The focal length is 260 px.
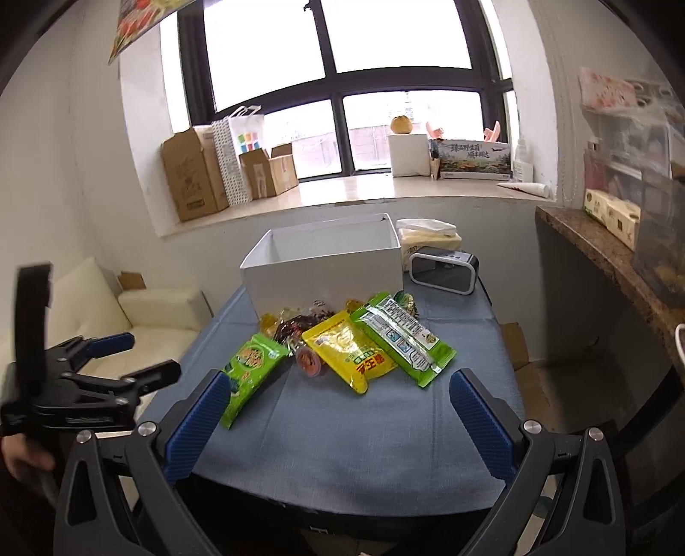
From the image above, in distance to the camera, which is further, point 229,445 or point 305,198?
point 305,198

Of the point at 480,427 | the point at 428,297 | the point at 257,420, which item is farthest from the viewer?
the point at 428,297

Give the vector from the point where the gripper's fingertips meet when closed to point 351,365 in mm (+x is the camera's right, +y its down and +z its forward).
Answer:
(18, 57, 214)

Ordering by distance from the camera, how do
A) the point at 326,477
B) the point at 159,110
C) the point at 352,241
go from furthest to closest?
the point at 159,110 → the point at 352,241 → the point at 326,477

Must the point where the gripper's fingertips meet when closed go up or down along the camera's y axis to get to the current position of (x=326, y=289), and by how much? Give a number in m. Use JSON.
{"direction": "up", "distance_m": 0.047}

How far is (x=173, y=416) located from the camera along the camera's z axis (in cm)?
7.3

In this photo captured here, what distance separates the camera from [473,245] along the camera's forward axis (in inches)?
27.19

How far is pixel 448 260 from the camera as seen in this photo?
457mm

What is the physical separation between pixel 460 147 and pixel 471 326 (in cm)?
74.8

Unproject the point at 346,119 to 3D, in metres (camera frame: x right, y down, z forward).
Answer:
(0.043, -0.828, 1.032)

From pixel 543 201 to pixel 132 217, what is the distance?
1.533 metres

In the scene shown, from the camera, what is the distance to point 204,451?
27.3 centimetres

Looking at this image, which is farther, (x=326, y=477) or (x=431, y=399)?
(x=431, y=399)

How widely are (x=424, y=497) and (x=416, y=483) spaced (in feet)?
0.061

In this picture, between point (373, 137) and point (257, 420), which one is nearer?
point (257, 420)

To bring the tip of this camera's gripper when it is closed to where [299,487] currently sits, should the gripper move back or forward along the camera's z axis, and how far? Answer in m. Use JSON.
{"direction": "forward", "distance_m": 0.102}

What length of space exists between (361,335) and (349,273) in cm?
11.1

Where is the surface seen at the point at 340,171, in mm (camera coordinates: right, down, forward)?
(12, -607, 1188)

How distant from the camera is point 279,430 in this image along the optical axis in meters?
0.298

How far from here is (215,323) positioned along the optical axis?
1.721ft

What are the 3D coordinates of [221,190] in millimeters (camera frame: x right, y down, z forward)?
(-490, -444, 971)

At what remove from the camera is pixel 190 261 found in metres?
0.922

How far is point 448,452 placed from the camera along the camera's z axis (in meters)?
0.237

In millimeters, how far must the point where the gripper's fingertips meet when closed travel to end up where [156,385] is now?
133

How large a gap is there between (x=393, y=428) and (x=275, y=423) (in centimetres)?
14.9

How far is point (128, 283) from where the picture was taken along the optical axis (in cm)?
108.5

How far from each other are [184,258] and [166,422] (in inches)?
40.60
